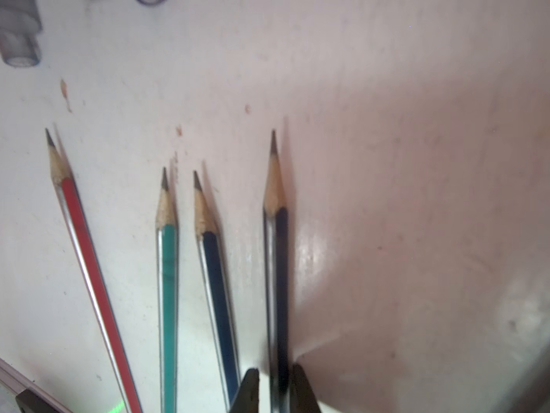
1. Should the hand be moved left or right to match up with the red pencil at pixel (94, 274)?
Pretty sure it's left.
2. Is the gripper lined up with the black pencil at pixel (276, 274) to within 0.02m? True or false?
false
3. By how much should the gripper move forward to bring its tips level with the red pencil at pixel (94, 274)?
Roughly 4.6cm.
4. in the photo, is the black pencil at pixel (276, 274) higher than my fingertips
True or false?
True.
